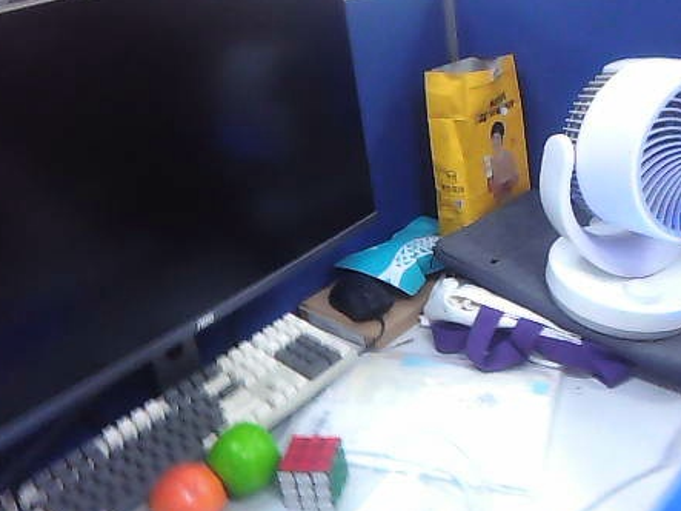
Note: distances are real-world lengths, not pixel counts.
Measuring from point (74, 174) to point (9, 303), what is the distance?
12.9 centimetres

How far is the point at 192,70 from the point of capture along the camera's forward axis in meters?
0.727

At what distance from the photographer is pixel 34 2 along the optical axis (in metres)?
0.609

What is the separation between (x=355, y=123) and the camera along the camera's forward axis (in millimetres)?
923

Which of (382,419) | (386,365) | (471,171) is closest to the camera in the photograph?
(382,419)

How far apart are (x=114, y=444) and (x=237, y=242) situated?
280mm

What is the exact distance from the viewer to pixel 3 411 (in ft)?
2.177

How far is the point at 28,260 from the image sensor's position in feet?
2.127

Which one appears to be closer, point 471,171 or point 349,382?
point 349,382

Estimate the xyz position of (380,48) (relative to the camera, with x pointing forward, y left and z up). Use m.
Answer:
(1.108, -0.063, 0.323)

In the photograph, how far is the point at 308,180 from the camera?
0.880 metres

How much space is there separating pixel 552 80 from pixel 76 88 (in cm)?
74.4

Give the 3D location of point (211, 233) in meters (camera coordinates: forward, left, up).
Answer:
(0.788, 0.143, 0.024)

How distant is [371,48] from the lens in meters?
1.093

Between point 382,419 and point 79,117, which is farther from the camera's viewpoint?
point 382,419

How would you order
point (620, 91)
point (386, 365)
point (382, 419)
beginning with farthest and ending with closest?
point (386, 365), point (382, 419), point (620, 91)

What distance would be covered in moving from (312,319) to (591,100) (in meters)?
0.519

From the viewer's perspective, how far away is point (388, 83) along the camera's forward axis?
1137 millimetres

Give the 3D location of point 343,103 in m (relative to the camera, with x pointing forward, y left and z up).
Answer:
(0.897, -0.004, 0.192)

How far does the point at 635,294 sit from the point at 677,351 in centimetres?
8.3

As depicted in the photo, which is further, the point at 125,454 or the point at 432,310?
the point at 432,310

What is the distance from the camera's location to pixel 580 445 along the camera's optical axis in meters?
0.770

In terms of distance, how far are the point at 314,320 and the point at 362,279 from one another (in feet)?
0.325
